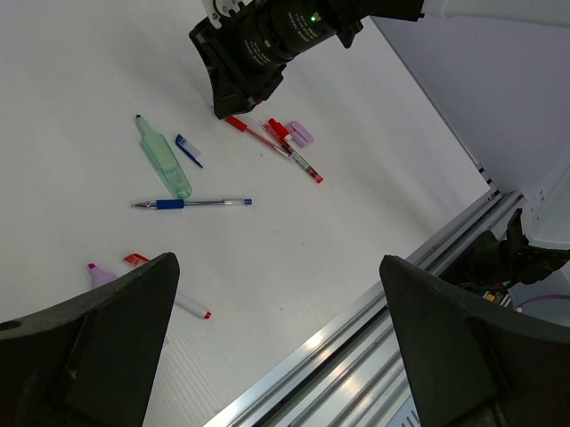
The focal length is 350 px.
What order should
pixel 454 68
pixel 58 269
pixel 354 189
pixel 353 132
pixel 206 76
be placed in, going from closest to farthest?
pixel 58 269 → pixel 206 76 → pixel 354 189 → pixel 353 132 → pixel 454 68

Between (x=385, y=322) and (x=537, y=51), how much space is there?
0.615 meters

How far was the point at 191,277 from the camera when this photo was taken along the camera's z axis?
36.4 cm

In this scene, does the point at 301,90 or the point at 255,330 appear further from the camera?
the point at 301,90

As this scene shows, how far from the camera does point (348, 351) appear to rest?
0.420 m

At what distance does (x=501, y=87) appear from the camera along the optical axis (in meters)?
0.727

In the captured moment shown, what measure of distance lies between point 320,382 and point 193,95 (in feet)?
1.274

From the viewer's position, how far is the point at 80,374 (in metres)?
0.078

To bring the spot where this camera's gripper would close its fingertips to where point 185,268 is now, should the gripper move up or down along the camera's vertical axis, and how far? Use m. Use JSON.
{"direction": "down", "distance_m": 0.035}

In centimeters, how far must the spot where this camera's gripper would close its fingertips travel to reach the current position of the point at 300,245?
29.7

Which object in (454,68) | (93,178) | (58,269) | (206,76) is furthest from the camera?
(454,68)

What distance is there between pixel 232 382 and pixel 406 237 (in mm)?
343

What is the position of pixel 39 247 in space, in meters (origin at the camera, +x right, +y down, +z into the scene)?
(-0.223, 0.028, 0.311)

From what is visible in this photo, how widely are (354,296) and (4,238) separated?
38.0 centimetres

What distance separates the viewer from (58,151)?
0.351 m

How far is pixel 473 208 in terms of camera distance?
676 millimetres

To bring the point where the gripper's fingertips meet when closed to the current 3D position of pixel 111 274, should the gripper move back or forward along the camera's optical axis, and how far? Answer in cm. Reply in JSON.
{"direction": "forward", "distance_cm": 17.7}

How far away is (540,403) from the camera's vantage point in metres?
0.059

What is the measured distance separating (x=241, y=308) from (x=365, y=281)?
7.22 inches

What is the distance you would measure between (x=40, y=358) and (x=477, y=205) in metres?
0.761

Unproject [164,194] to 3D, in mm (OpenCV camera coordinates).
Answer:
(-136, -25, 386)

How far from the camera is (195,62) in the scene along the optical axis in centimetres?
48.3

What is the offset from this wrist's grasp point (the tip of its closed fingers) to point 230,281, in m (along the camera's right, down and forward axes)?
(-0.060, 0.052, 0.233)

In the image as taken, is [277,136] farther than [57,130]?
Yes

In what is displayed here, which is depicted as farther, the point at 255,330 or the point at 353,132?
the point at 353,132

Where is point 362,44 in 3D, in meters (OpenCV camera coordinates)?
(0.158, -0.358, 0.713)

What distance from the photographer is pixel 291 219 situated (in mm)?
455
